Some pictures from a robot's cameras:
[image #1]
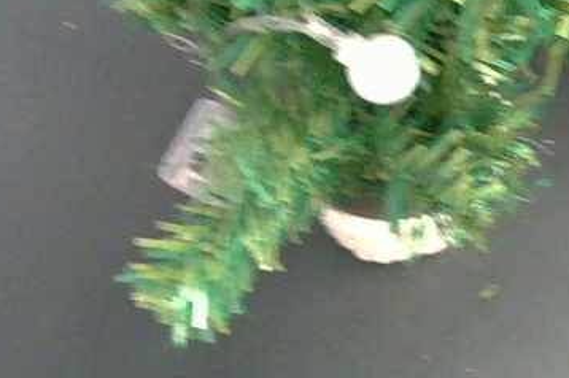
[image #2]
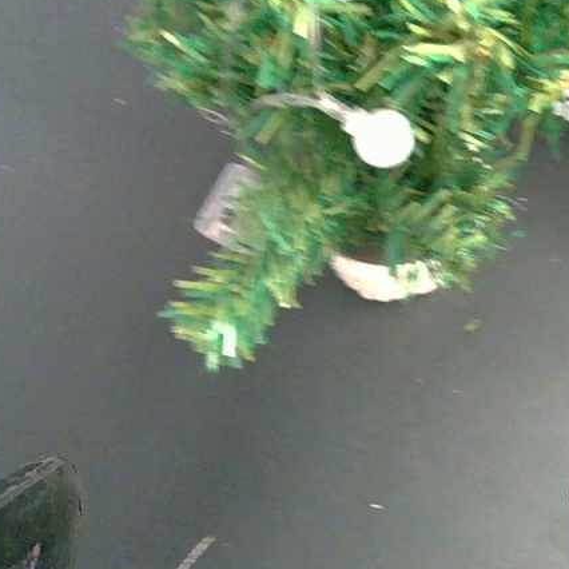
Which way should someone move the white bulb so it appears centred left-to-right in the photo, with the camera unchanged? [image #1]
Left

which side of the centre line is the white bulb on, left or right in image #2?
Right

